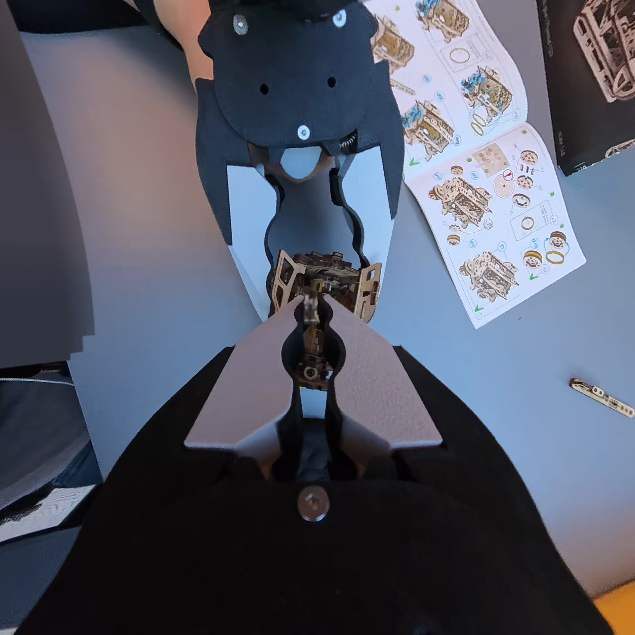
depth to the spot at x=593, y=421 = 27.5cm
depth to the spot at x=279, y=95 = 12.0cm
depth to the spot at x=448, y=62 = 24.3cm
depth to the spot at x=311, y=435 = 21.5cm
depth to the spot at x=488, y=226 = 25.3cm
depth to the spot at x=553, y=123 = 26.4cm
